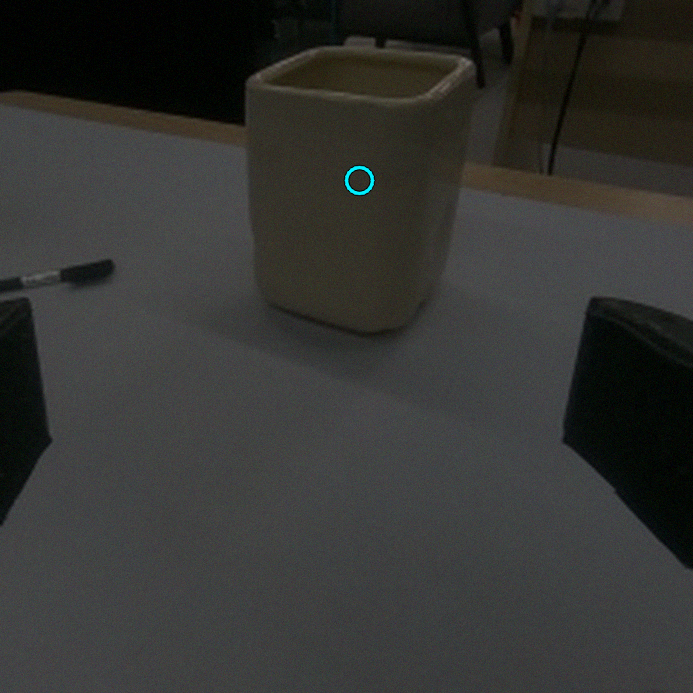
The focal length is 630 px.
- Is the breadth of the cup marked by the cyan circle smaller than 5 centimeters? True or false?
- False
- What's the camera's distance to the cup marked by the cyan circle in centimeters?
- ~24.7 centimeters
